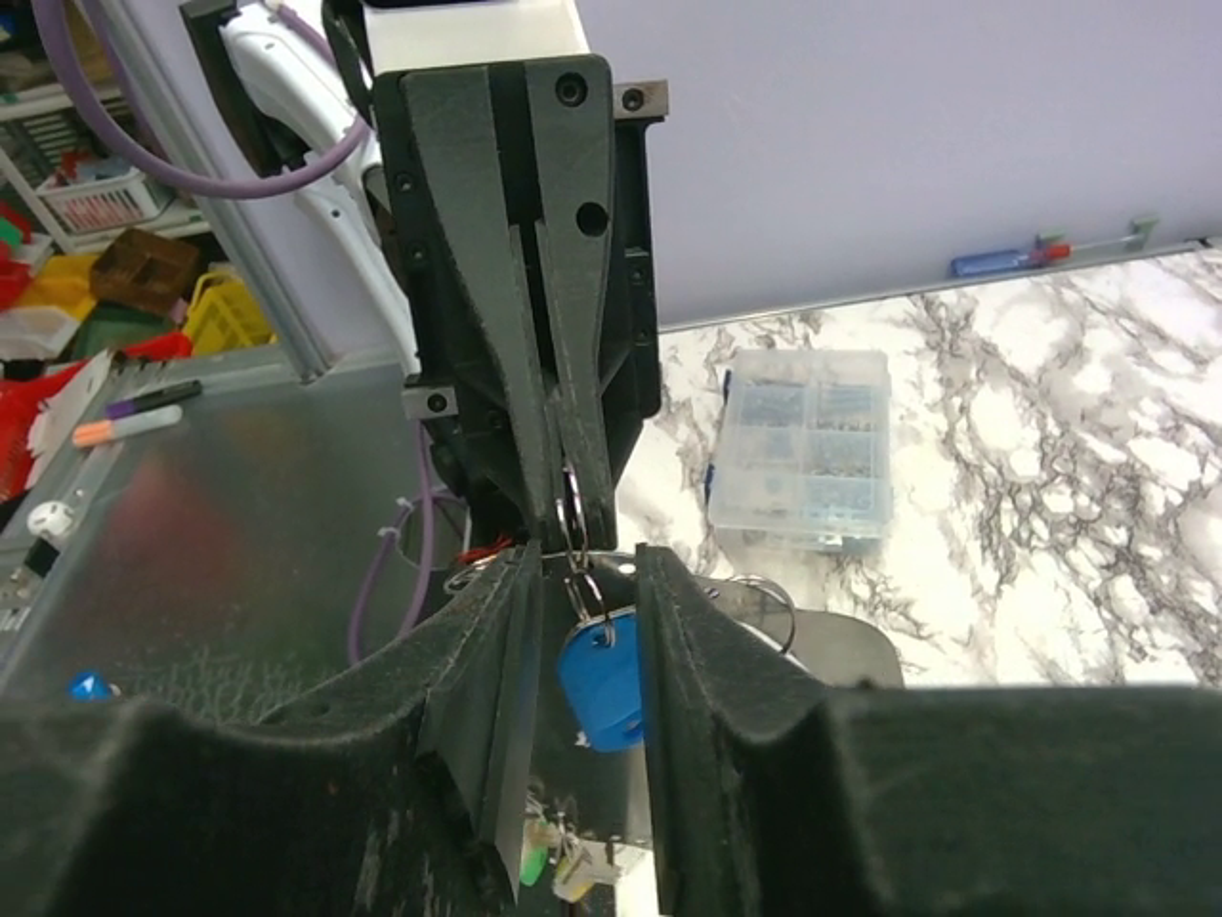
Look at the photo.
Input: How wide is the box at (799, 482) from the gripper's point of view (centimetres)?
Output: about 13.6 cm
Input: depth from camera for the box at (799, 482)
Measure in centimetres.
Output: about 59.2 cm
